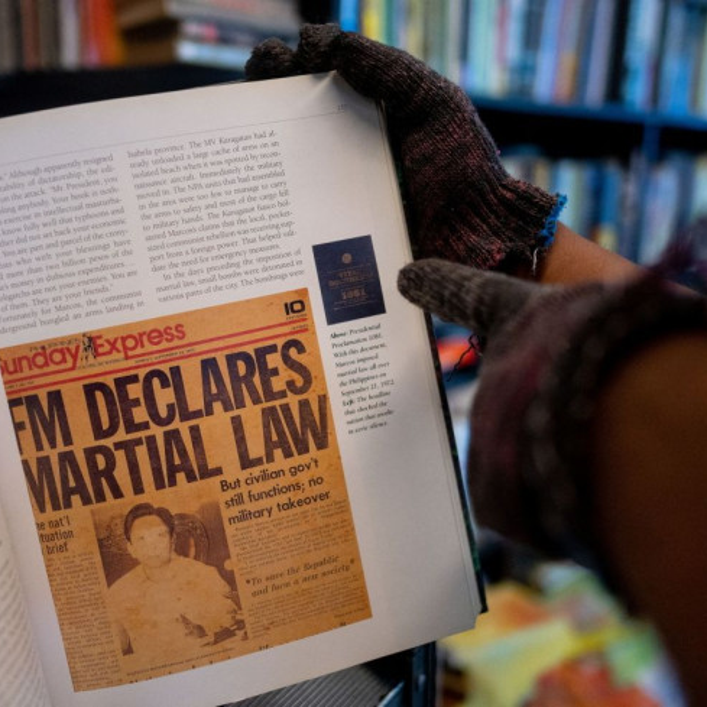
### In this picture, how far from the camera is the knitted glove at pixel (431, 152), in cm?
around 30.6 centimetres

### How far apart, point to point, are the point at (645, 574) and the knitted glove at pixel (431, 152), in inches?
around 7.6 inches

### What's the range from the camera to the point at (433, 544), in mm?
around 307 millimetres

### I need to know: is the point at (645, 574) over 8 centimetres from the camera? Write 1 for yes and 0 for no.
1

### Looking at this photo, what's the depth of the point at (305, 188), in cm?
around 30.1 centimetres

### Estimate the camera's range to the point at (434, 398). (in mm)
around 309 millimetres

